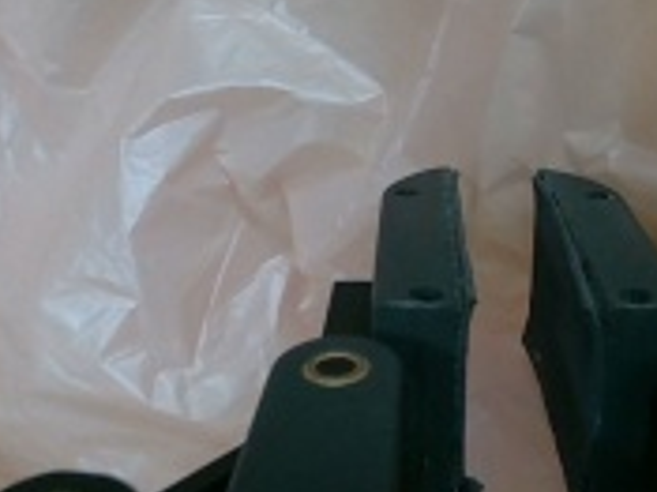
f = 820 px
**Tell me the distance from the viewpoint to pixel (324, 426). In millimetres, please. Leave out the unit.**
63

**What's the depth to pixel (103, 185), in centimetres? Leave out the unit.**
14.1

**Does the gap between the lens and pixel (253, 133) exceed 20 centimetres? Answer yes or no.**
no

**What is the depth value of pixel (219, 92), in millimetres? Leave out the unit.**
124

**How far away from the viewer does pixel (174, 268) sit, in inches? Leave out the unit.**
5.4

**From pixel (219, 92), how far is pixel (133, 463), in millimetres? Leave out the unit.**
64

